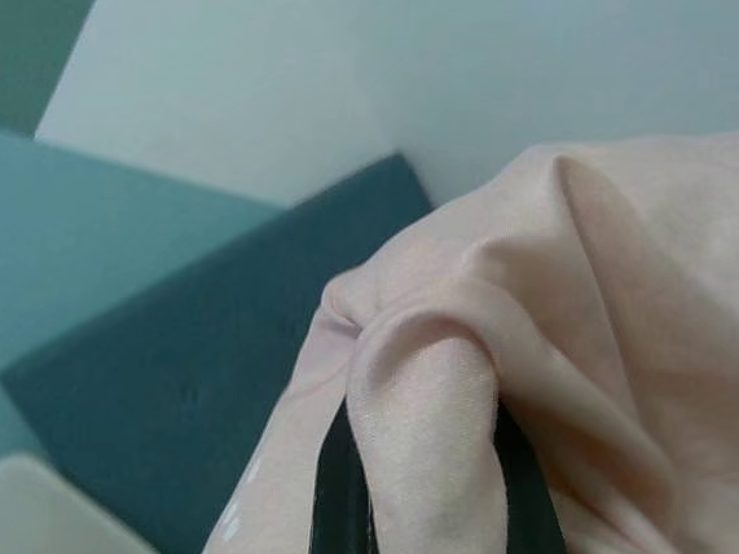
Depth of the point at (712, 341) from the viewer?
About 9.5 centimetres.
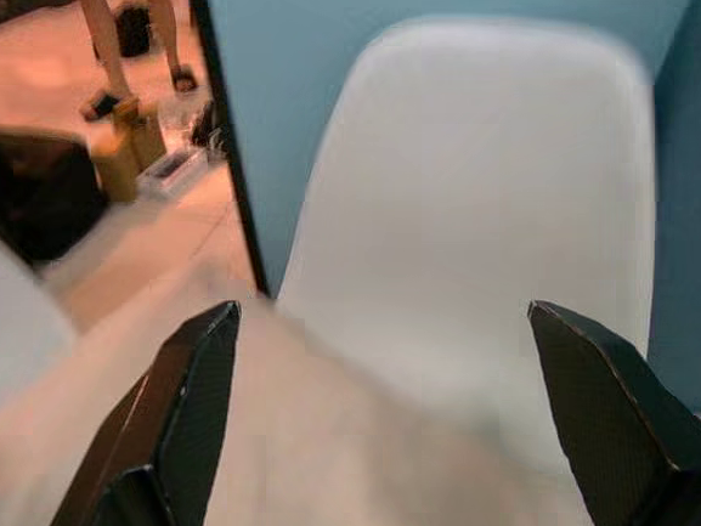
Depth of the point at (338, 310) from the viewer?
About 46.1 centimetres.
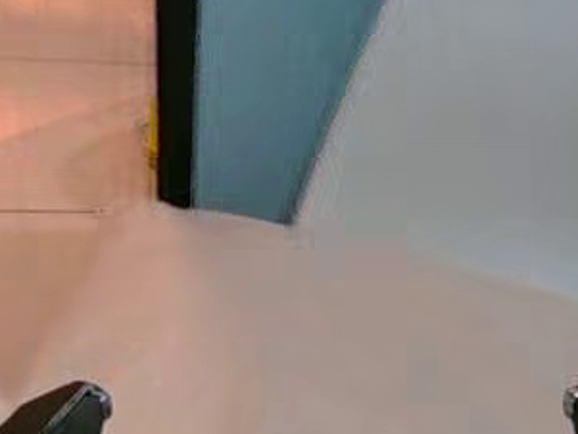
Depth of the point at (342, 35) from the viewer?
About 45.7 centimetres.
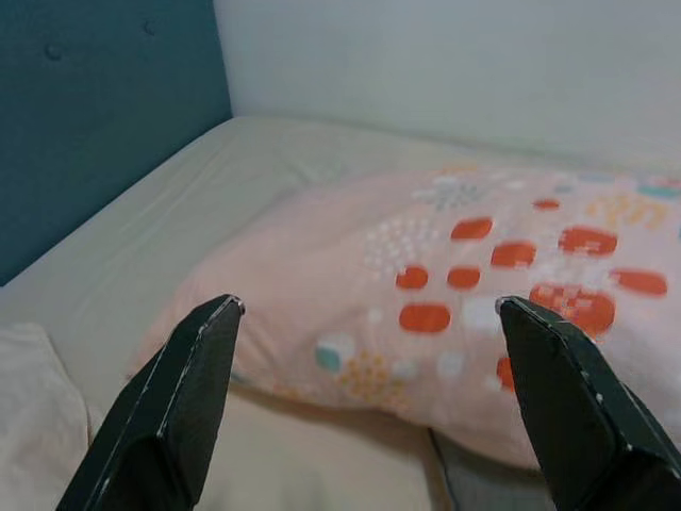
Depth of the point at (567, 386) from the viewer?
About 7.9 centimetres.
